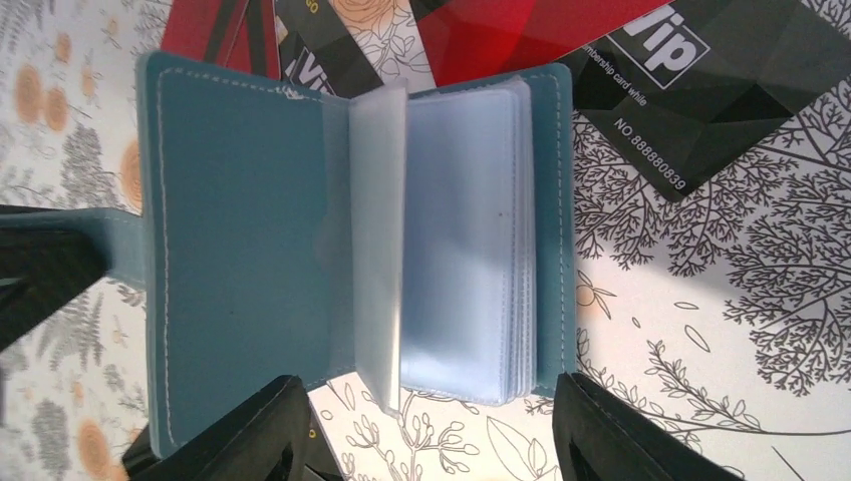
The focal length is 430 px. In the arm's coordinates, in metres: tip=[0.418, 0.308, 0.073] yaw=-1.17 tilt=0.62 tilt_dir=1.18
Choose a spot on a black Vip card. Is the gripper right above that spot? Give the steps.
Black Vip card: pixel (695, 79)
Going straight down, the gripper lands at: (488, 359)
Gap right in the image ≈ 0.054 m
Gap up in the image ≈ 0.078 m
Image right, in the arm's axes = (cos(yaw), sin(yaw)) = (cos(-1.17), sin(-1.17)) = (0.390, -0.921)
Image up, in the arm's axes = (-sin(yaw), cos(yaw)) = (0.921, 0.390)
Move = gap right * image right + gap up * image up = 0.054 * (0.390, -0.921) + 0.078 * (0.921, 0.390) = (0.093, -0.019) m
Goal = tip + move = (0.418, 0.308) + (0.093, -0.019) = (0.511, 0.289) m
Distance to move = sqrt(0.093^2 + (-0.019)^2) = 0.095 m
Lined up (within 0.02 m)? 0.095 >= 0.02, so no
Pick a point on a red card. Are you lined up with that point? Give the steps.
Red card: pixel (489, 37)
Going straight down, the gripper lands at: (488, 359)
Gap right in the image ≈ -0.006 m
Gap up in the image ≈ 0.104 m
Image right, in the arm's axes = (cos(yaw), sin(yaw)) = (cos(-1.17), sin(-1.17)) = (0.390, -0.921)
Image up, in the arm's axes = (-sin(yaw), cos(yaw)) = (0.921, 0.390)
Move = gap right * image right + gap up * image up = -0.006 * (0.390, -0.921) + 0.104 * (0.921, 0.390) = (0.093, 0.046) m
Goal = tip + move = (0.418, 0.308) + (0.093, 0.046) = (0.511, 0.354) m
Distance to move = sqrt(0.093^2 + 0.046^2) = 0.104 m
Lined up (within 0.02 m)? 0.104 >= 0.02, so no
